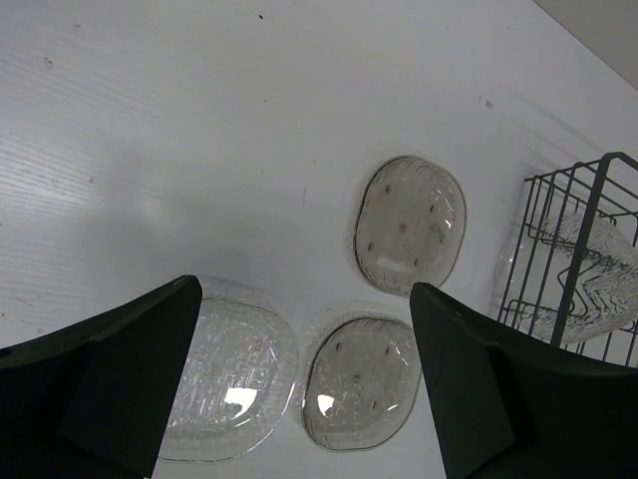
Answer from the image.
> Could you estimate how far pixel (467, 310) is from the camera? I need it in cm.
11.0 cm.
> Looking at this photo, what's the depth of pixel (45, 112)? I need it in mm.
270 mm.
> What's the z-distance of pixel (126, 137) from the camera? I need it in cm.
29.5 cm.
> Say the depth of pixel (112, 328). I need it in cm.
9.3 cm.
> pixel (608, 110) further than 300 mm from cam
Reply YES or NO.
YES.
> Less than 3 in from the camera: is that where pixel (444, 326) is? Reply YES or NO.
NO.
